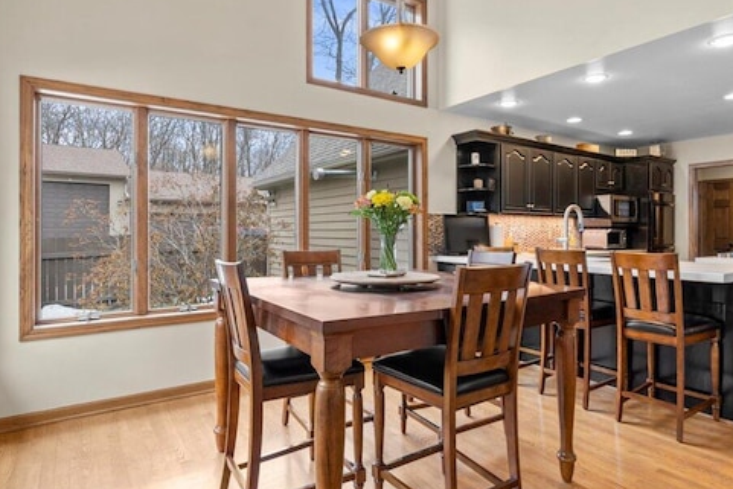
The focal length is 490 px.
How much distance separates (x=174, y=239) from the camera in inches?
146

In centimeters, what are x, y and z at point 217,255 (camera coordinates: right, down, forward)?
(-116, 8, 389)

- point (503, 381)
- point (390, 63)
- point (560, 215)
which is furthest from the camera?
point (560, 215)

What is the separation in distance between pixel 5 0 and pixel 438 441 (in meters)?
3.63

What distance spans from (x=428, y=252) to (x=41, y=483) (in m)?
3.48

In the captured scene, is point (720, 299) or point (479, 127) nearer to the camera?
point (720, 299)

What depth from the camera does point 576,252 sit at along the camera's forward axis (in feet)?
10.1

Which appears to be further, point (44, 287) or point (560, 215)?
point (560, 215)

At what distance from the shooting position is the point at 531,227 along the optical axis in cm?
594

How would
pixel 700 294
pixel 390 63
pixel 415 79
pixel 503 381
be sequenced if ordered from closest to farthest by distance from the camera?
pixel 503 381 < pixel 390 63 < pixel 700 294 < pixel 415 79

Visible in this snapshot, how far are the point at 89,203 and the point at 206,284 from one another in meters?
0.98

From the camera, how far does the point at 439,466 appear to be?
97.4 inches

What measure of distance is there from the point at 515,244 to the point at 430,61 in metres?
2.30

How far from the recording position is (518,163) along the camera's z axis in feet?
17.1

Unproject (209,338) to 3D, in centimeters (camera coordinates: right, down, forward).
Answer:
(-117, 70, 376)

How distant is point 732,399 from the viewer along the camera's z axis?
9.31 feet

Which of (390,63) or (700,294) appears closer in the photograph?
(390,63)

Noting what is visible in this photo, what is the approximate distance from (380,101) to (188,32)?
1756mm

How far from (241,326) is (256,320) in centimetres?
15

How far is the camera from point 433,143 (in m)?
4.93

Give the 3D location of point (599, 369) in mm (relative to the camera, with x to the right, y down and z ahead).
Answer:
(1731, 921, 3530)

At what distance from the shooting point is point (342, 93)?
14.2 feet

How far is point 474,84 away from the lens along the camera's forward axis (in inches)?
177
